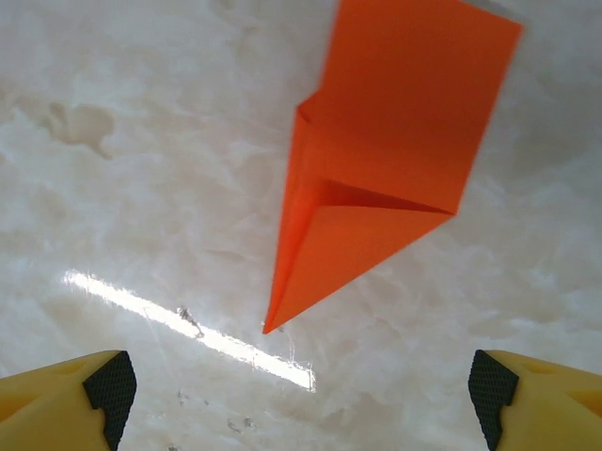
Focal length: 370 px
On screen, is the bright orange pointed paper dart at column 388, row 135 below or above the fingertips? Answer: above
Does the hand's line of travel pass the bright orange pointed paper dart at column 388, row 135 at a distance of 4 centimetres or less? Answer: no
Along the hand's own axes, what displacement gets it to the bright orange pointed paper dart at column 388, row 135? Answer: right: 4.5 centimetres, then up: 3.2 centimetres, then forward: 12.7 centimetres
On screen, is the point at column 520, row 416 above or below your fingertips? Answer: below
